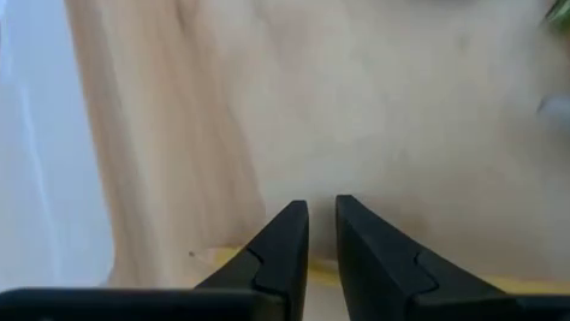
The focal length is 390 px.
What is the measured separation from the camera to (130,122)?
128mm

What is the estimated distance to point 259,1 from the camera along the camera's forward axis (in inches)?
4.32

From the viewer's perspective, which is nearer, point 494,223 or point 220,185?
point 494,223

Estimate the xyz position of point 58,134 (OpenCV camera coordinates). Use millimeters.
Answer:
(-81, -10, 140)

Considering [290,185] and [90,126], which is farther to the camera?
[90,126]

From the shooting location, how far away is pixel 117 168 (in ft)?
0.428

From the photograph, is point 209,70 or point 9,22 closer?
point 209,70

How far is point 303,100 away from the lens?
106 millimetres

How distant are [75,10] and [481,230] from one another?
0.145m

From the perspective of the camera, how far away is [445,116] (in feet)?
0.305

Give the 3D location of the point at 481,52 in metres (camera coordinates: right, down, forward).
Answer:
(0.046, -0.025, 0.089)

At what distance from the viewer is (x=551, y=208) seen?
0.086 metres

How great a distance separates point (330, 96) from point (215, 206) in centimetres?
4.7

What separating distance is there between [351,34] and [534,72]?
43mm

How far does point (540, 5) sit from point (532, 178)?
0.038 meters

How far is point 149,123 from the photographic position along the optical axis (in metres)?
0.125

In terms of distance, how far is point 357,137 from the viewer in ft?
0.332

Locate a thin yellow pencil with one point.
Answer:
(215, 257)
